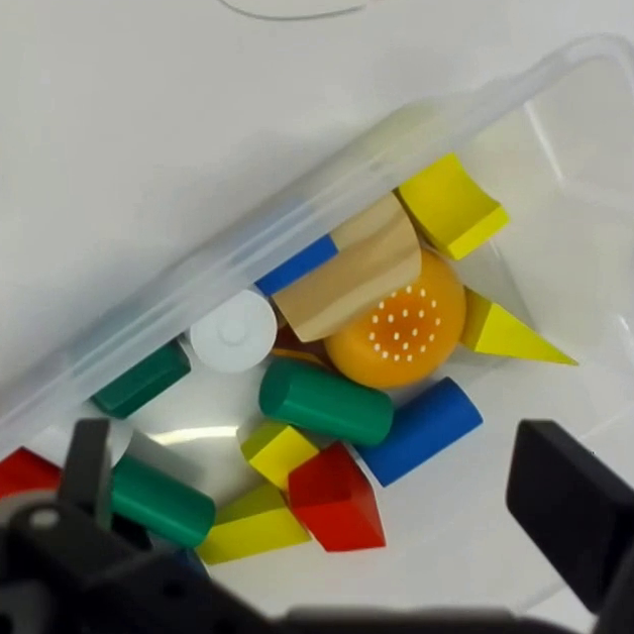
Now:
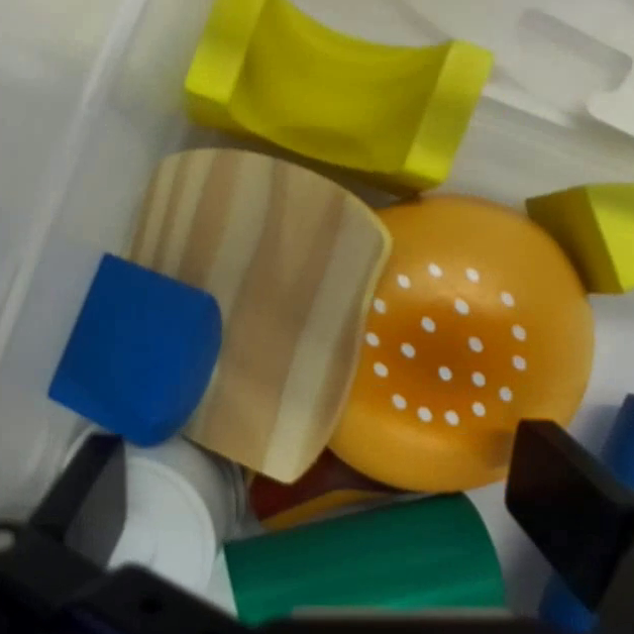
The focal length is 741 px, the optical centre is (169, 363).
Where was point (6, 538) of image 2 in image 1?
on the gripper
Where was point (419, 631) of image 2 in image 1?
on the gripper
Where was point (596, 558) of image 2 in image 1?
on the gripper
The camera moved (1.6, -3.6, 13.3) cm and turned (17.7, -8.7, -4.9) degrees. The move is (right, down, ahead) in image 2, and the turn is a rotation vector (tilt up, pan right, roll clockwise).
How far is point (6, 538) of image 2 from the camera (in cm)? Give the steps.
Same point in image 1: it moves with the camera, so can't triangulate
Depth ≈ 11.3 cm
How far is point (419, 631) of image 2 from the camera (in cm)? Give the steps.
Same point in image 1: it moves with the camera, so can't triangulate
Depth ≈ 9.3 cm
